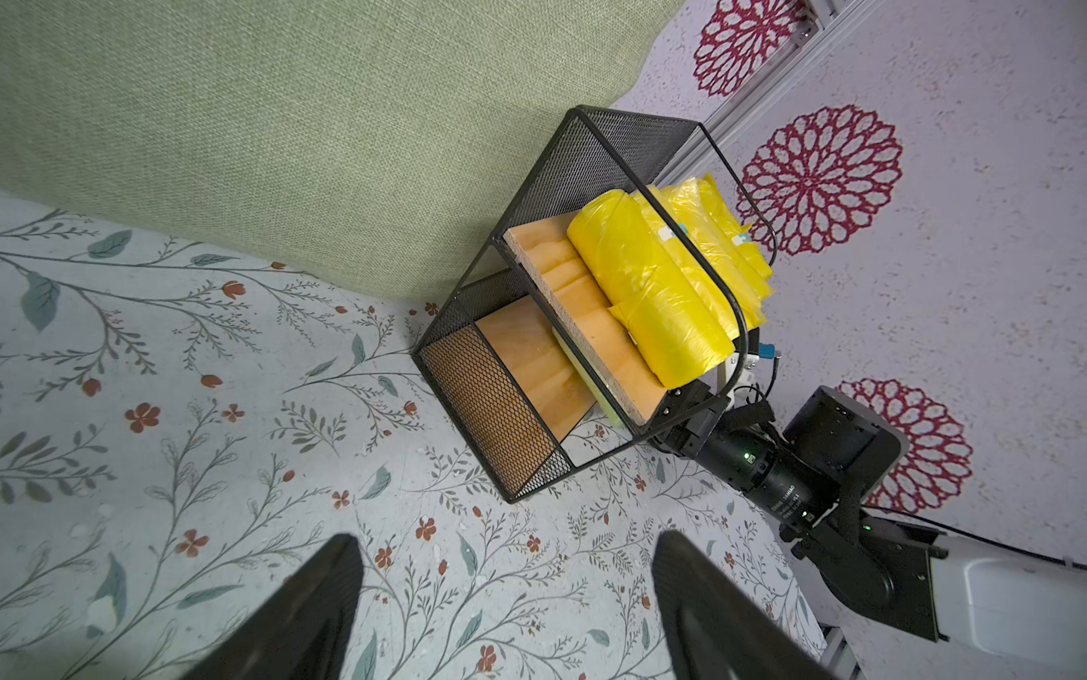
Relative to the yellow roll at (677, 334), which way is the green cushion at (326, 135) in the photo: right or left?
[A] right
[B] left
[B]
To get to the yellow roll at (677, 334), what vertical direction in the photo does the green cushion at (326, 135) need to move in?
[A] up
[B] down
[B]
